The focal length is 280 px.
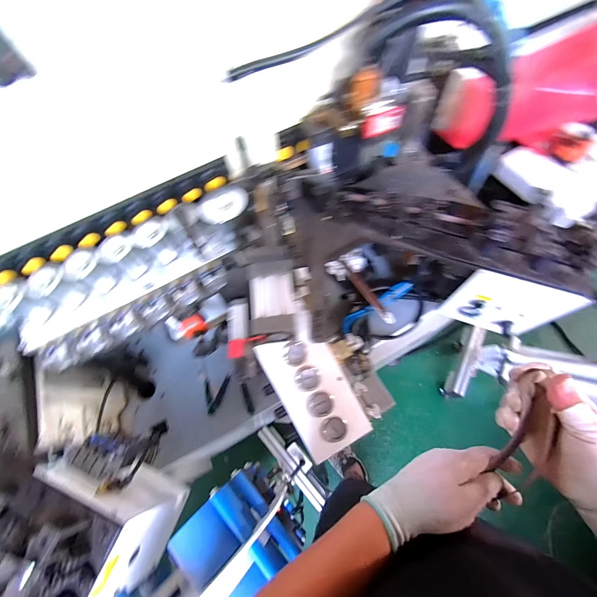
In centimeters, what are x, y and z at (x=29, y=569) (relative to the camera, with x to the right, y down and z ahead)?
(-33.1, 33.4, 35.1)

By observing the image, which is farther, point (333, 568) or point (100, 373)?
point (100, 373)

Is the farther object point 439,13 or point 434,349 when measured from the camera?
point 434,349

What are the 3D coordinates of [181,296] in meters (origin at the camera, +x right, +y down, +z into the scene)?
(-0.255, -0.005, 0.620)

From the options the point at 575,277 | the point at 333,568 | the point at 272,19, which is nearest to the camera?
the point at 333,568

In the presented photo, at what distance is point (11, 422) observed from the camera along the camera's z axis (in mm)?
510

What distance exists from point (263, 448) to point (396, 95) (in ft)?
3.92

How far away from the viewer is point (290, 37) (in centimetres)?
102.5

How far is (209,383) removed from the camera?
2.709ft

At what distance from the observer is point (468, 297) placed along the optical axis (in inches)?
28.41

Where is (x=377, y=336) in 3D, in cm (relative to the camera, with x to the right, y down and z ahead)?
(23.1, 11.2, 83.8)

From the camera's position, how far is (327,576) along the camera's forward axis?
0.951 ft

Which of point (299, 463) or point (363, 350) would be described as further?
point (299, 463)

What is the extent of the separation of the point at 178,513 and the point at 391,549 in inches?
20.59

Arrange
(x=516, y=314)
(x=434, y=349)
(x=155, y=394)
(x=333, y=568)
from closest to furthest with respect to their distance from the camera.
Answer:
(x=333, y=568) < (x=516, y=314) < (x=155, y=394) < (x=434, y=349)

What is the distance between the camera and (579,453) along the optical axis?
275mm

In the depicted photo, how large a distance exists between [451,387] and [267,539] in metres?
1.04

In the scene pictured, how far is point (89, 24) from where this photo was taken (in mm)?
898

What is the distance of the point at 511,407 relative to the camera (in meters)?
0.32

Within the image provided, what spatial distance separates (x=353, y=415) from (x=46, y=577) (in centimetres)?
55.1

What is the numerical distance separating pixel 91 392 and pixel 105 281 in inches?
14.91

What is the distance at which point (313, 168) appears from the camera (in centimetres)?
67.4

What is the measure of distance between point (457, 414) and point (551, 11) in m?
1.47
